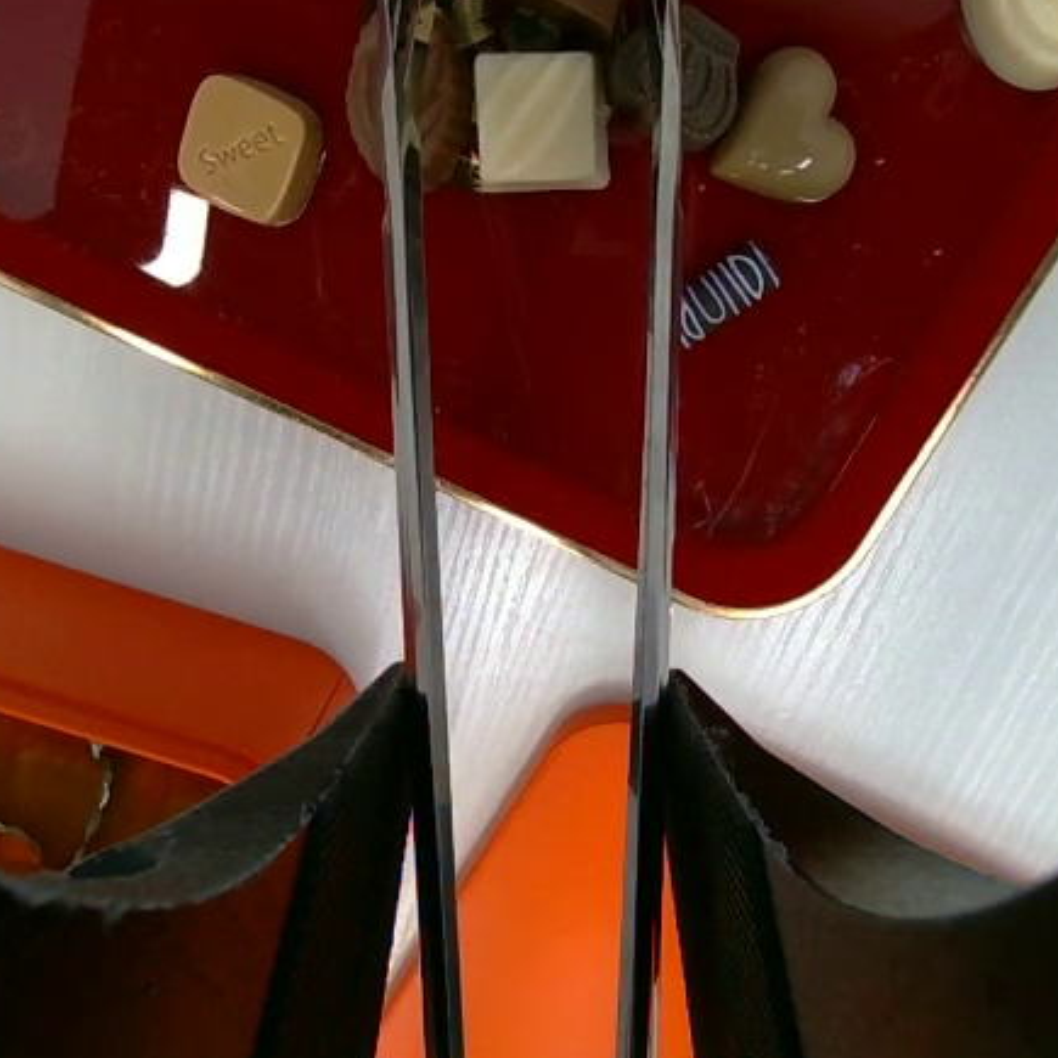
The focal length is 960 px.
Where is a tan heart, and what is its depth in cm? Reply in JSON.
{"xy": [784, 149], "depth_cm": 18.8}
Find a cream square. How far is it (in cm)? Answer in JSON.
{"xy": [536, 100], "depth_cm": 18.3}
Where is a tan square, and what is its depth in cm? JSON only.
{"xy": [249, 156], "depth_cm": 19.4}
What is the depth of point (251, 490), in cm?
23.3
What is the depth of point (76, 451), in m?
0.23
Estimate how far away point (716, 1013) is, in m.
0.09
